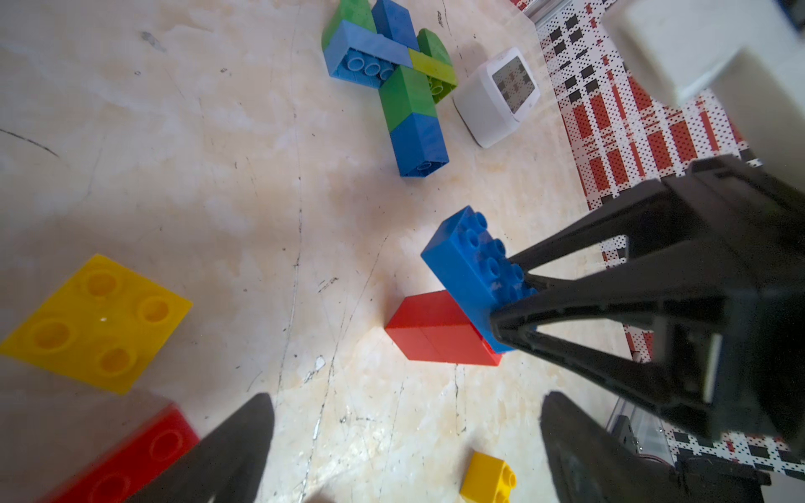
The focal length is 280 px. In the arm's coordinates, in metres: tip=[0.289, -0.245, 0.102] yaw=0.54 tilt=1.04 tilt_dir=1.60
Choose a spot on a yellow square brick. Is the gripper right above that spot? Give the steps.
Yellow square brick: at (96, 332)
Spot straight below the gripper: (305, 393)
Offset right in the image ≈ -0.085 m
Offset up in the image ≈ 0.022 m
Image right, in the arm's axes = (cos(yaw), sin(yaw)) = (cos(0.54), sin(0.54)) = (0.858, 0.514)
Image up, in the arm's axes = (-sin(yaw), cos(yaw)) = (-0.514, 0.858)
Move = offset right × image right + offset up × image up = -0.085 × (0.858, 0.514) + 0.022 × (-0.514, 0.858) = (-0.084, -0.025) m
Target = tip + move = (0.289, -0.245) + (-0.084, -0.025) = (0.205, -0.270) m
Distance to move = √((-0.084)² + (-0.025)²) = 0.088 m
Lined up (within 0.02 m)? 0.088 ≥ 0.02, so no
